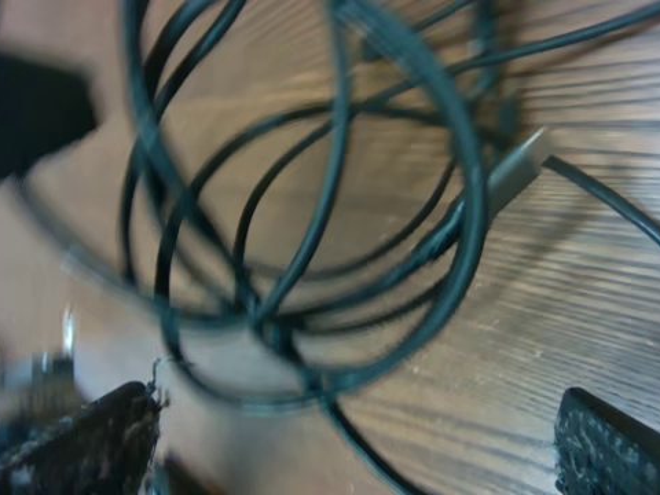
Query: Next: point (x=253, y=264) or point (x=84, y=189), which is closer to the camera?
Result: point (x=253, y=264)
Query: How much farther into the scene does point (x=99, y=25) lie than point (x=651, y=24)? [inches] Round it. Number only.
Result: 17
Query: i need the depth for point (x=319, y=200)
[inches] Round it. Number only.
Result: 11
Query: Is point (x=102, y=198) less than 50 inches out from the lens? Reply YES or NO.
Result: YES
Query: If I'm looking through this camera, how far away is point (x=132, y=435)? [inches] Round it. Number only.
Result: 3
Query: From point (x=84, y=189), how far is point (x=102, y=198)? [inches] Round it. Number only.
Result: 3
